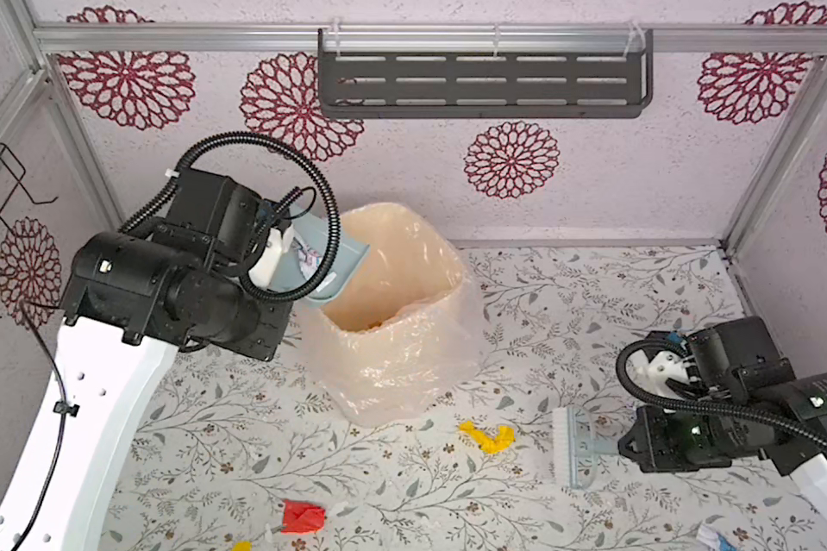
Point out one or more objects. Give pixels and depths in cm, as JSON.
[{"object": "red paper scrap small", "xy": [296, 516], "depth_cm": 89.1}, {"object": "blue white scrap", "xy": [713, 539], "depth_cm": 87.3}]
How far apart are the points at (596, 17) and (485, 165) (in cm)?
30.3
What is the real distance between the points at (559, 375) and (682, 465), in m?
0.416
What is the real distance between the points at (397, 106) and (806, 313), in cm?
77.0
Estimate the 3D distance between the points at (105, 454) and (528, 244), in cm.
96.8
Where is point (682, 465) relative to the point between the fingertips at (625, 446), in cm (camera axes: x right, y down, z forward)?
2.2, -0.3, -10.2
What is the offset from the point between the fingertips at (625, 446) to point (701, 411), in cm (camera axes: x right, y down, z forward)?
2.8, -6.2, -13.1
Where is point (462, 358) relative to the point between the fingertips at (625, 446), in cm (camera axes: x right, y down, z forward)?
-18.1, -9.5, 9.0
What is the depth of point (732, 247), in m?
1.270
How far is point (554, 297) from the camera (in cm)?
116.2
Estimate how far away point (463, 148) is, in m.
1.126
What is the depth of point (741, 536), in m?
0.890
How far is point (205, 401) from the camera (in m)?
1.022
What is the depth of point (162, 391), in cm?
103.2
